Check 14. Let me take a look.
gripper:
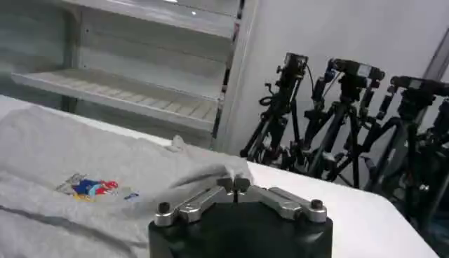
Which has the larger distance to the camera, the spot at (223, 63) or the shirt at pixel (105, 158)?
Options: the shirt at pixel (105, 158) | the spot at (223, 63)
the spot at (223, 63)
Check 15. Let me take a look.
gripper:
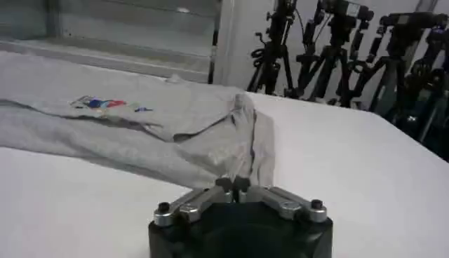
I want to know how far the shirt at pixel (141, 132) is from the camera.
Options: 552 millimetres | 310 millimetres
310 millimetres
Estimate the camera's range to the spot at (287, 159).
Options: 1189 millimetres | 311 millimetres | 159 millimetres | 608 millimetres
311 millimetres
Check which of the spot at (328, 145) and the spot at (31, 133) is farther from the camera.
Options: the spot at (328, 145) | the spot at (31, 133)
the spot at (328, 145)
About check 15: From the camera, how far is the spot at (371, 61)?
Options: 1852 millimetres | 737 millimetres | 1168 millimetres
1168 millimetres
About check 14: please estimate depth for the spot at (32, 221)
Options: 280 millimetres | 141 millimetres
280 millimetres
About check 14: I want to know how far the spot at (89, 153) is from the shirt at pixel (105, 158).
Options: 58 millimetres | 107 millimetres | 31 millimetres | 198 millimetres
31 millimetres
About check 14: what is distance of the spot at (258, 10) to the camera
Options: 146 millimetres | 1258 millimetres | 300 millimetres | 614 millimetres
1258 millimetres
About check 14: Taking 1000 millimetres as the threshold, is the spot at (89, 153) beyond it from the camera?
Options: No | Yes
No
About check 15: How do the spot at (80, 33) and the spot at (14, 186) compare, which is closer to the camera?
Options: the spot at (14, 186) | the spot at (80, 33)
the spot at (14, 186)
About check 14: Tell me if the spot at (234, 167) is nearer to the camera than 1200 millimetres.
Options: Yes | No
Yes
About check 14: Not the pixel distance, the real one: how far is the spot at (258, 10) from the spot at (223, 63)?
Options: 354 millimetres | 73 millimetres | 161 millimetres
354 millimetres
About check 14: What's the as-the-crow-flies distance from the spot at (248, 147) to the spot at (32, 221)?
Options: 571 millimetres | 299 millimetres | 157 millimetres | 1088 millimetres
1088 millimetres
